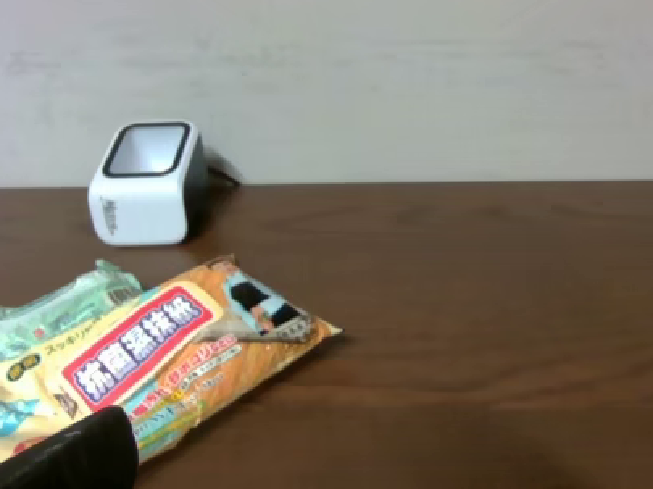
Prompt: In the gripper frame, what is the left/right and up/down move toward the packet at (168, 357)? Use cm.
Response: left: 12.9 centimeters; down: 10.3 centimeters

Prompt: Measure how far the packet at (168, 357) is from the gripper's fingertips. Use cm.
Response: 24.1 centimeters

